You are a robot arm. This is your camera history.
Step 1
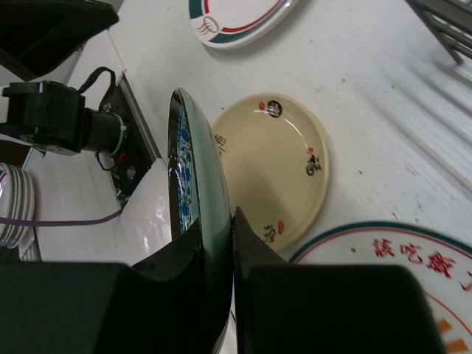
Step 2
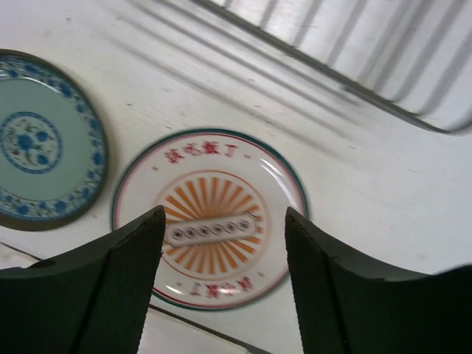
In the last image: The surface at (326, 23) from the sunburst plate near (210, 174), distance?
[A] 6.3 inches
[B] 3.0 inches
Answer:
A
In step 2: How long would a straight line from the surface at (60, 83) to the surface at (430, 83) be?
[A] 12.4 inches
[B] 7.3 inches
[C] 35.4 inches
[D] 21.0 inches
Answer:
A
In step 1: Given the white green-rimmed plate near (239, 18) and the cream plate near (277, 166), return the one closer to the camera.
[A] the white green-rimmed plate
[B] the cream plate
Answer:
B
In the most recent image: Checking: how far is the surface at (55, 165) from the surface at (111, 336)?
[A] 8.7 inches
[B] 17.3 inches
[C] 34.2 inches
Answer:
A
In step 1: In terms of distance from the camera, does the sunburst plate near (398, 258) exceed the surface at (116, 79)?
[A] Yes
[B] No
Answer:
B
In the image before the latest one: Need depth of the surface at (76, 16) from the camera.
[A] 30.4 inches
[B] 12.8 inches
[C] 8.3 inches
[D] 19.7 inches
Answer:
C
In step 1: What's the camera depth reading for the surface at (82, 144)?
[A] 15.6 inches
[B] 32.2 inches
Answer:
A
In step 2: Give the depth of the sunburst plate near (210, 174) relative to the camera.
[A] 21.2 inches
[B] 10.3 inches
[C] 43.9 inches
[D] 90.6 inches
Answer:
B
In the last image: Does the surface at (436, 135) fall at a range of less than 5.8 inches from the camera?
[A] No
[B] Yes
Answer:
A
